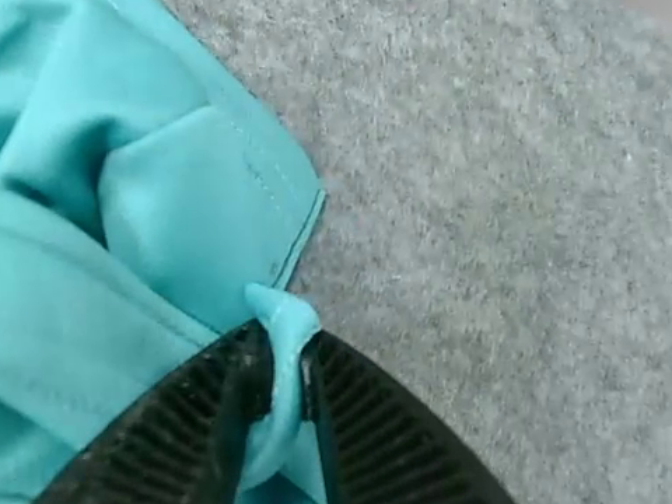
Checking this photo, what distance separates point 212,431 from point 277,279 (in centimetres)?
6.4

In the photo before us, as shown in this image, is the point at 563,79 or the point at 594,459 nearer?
the point at 594,459

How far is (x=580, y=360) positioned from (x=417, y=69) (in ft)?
0.33

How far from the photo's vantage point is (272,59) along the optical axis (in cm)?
18.3

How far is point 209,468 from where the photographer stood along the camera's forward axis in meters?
0.10

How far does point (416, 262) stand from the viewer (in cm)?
18.4

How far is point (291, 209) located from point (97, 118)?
53 mm

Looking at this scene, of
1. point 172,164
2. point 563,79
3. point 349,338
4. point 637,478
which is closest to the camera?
point 172,164

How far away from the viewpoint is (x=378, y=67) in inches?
7.64

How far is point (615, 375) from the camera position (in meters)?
0.20

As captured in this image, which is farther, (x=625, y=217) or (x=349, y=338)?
(x=625, y=217)

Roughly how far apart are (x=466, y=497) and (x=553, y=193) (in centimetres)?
13.9

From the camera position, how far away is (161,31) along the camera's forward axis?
6.59 inches

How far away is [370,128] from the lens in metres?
0.19

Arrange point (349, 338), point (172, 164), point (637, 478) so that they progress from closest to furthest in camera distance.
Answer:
point (172, 164) < point (349, 338) < point (637, 478)

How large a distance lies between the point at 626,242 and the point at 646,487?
0.249 feet

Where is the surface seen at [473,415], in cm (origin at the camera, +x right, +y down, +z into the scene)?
(3.9, 4.6, 18.0)

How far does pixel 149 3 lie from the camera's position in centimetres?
17.0

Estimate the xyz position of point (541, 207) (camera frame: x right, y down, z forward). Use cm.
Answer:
(6.4, -1.4, 20.3)

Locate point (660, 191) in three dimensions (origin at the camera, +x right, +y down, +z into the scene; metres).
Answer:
(0.109, -0.020, 0.222)

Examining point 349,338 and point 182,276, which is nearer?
point 182,276

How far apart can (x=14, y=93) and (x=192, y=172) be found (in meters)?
0.04

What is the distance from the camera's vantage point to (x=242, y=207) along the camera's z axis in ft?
0.52
